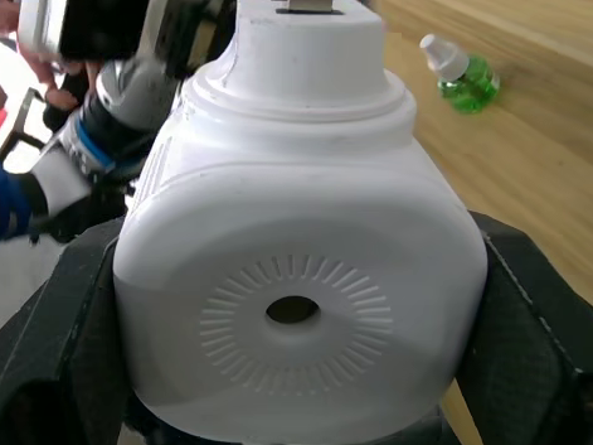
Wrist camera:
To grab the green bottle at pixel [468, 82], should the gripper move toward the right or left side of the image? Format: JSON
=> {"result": "right"}
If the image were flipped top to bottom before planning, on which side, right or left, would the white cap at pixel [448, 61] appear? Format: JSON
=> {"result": "right"}
